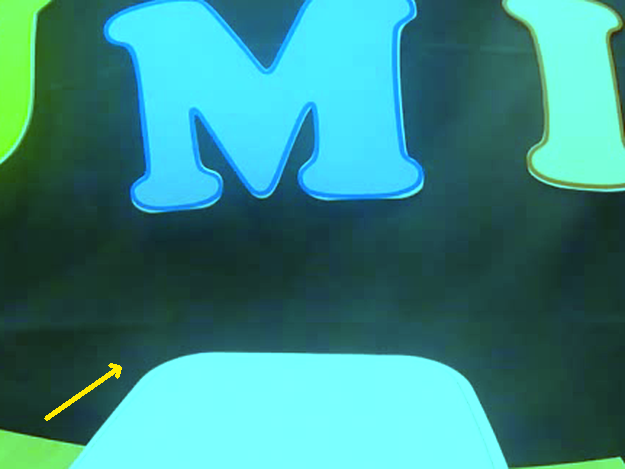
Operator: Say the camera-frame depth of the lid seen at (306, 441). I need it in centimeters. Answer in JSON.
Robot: {"answer_cm": 19.6}
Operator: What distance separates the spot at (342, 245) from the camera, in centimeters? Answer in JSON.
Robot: {"answer_cm": 52.1}
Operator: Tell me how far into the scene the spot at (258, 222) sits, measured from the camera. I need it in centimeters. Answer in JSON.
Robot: {"answer_cm": 51.8}
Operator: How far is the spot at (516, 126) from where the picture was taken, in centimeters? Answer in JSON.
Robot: {"answer_cm": 48.5}
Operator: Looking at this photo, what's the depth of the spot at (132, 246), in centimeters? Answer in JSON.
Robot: {"answer_cm": 52.5}
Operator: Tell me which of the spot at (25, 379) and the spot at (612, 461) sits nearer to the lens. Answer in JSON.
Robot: {"answer": "spot at (612, 461)"}
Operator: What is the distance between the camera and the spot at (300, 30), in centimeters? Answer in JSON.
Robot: {"answer_cm": 46.6}
